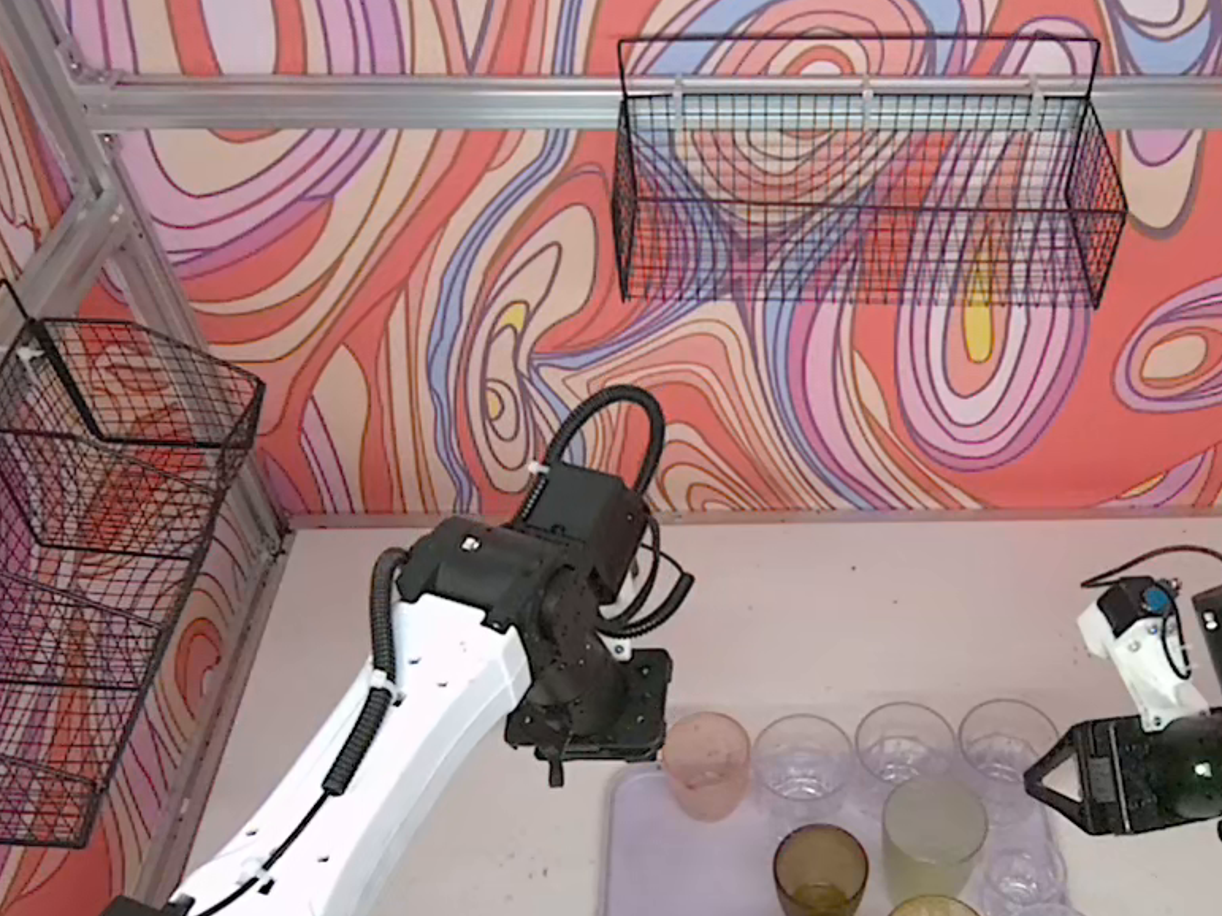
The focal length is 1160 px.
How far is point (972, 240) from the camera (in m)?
1.04
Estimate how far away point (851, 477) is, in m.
1.25
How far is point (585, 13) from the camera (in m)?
0.89
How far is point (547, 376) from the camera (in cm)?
114.2
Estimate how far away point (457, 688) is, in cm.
52.6
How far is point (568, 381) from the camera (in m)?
1.14
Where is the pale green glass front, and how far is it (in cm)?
(937, 826), 87.5 cm
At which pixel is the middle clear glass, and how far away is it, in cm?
(802, 761), 99.3 cm
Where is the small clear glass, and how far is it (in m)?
(1024, 874), 0.931 m
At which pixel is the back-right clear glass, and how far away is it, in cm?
(996, 739), 98.6 cm
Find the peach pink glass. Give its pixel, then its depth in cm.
(706, 756), 100.6 cm
